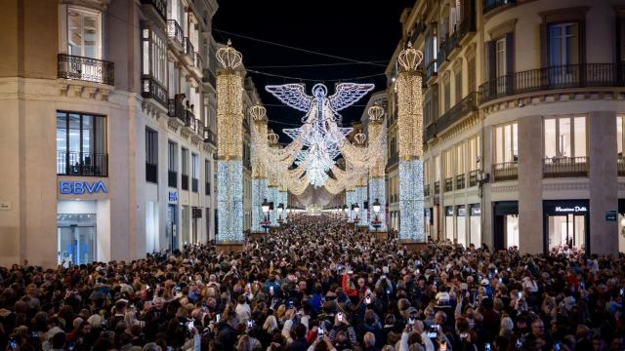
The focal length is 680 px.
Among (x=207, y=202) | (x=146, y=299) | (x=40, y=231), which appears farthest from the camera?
(x=207, y=202)

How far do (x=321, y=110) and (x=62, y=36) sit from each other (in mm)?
16407

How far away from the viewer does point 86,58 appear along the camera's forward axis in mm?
26906

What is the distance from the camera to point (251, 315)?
13805 mm

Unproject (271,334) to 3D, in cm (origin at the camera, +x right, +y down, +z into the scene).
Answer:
(-72, 285, 1208)

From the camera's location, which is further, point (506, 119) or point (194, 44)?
point (194, 44)

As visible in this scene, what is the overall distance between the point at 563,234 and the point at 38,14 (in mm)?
24024

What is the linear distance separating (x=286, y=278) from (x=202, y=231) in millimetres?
31294

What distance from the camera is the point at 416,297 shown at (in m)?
16.9

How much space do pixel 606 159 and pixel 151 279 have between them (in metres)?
19.8

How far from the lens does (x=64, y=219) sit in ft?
91.1

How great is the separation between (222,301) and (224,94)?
54.7 ft

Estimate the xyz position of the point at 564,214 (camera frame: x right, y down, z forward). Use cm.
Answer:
(1102, 173, 2956)

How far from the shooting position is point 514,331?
1138cm

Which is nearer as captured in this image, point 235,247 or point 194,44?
point 235,247

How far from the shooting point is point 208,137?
163 feet

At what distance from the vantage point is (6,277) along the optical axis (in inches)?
802

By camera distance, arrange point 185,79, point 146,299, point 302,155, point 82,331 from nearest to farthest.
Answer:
1. point 82,331
2. point 146,299
3. point 185,79
4. point 302,155

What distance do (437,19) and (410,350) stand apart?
40.3 meters

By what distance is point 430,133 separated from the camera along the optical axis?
164ft

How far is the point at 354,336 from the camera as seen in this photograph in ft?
38.1

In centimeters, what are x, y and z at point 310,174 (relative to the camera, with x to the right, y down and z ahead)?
(-23, -14, 6438)

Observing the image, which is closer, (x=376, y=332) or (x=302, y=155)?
(x=376, y=332)
